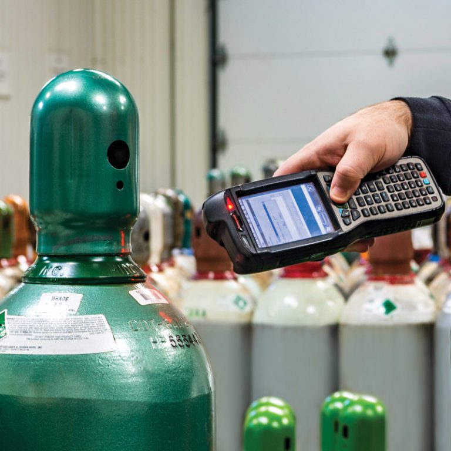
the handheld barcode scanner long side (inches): 8.4
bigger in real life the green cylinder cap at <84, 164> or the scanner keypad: green cylinder cap
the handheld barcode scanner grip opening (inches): 3.1
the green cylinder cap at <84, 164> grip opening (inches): 3.4
